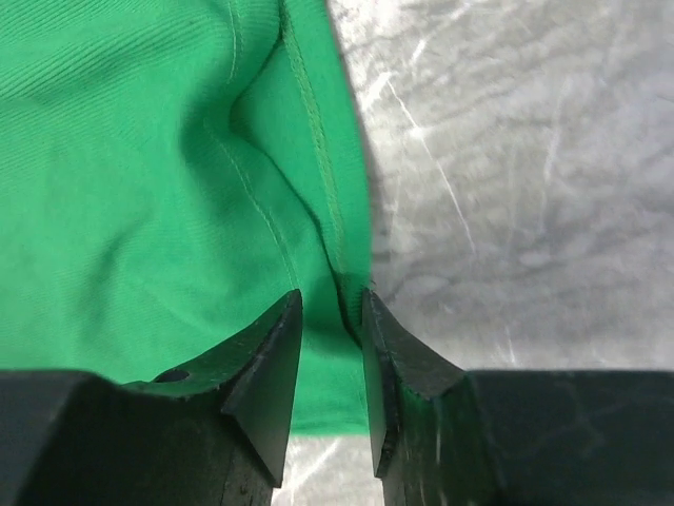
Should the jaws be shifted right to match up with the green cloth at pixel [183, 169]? No.
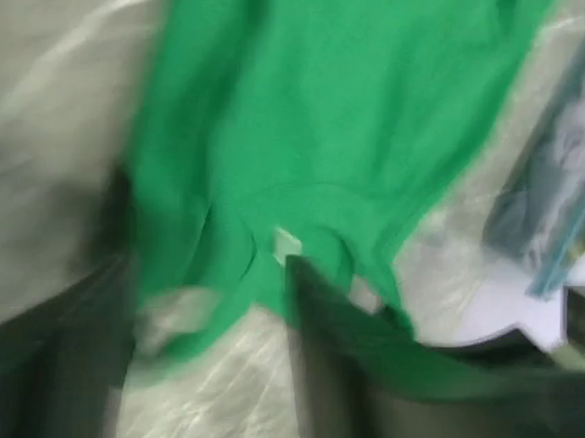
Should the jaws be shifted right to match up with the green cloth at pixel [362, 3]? Yes.
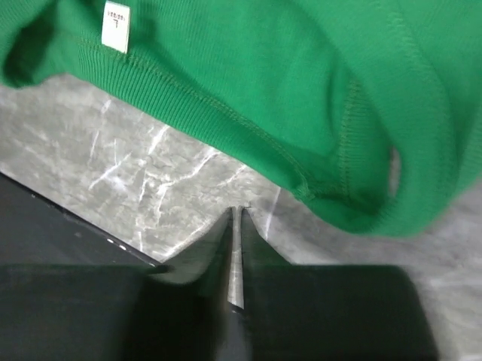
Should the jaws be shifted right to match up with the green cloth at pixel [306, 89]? Yes.
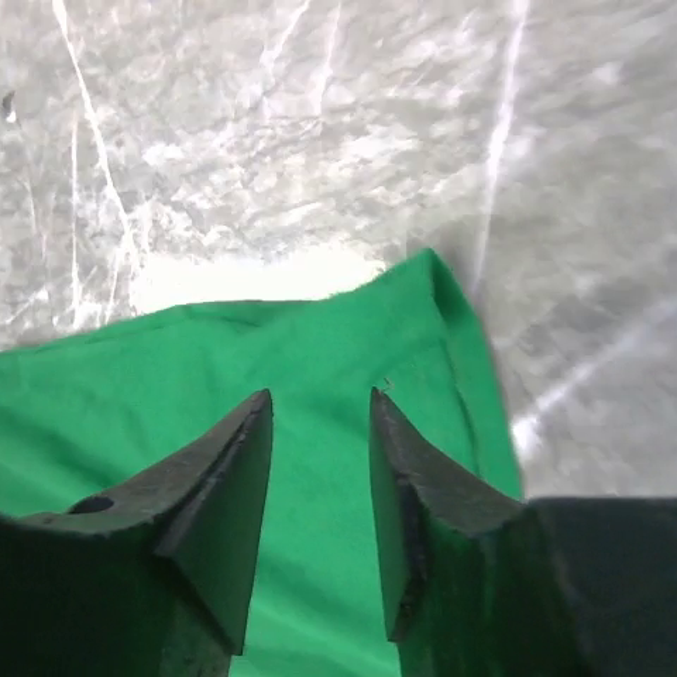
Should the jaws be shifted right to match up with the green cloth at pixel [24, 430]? No.
